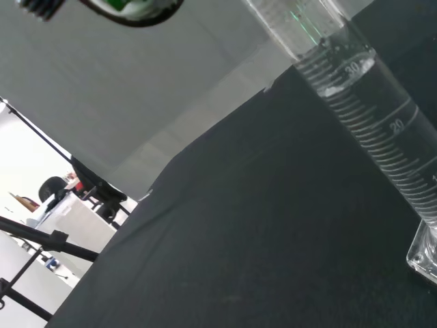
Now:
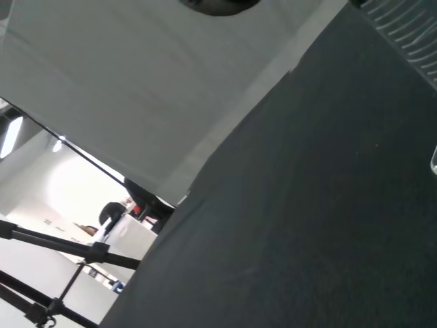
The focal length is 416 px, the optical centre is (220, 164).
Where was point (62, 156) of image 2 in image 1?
[5, 121]
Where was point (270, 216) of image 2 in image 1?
[250, 248]
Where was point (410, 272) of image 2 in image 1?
out of view
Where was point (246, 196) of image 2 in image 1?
[222, 218]
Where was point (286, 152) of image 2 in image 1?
[263, 185]
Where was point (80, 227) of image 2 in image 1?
[16, 197]
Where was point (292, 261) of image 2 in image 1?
[274, 300]
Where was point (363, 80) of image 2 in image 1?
[340, 136]
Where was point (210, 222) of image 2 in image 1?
[182, 234]
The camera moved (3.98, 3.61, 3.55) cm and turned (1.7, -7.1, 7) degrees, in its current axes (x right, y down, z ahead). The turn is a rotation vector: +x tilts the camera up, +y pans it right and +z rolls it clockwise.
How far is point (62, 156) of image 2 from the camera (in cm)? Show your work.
In image 1: (5, 121)
Lens distortion: small
Without the rotation = (5, 121) rotated by (-1.7, 7.1, -7) degrees = (64, 157)
Shift in x = 64 - 62 = 2 px, too small to triangulate
Depth by eye ≈ 722.7 cm
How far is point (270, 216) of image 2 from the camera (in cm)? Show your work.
In image 1: (250, 248)
Lens distortion: small
Without the rotation = (250, 248) rotated by (-1.7, 7.1, -7) degrees = (314, 255)
Shift in x = 314 - 270 = 44 px
Pixels from centre = 314 - 220 = 94 px
Depth = (focal length · move right - pixels from centre · move ahead) / shift = (416 · 3.98 - 94 · 3.55) / 44 = (1655.68 - 333.7) / 44 = 1321.98 / 44 = 30.0 cm
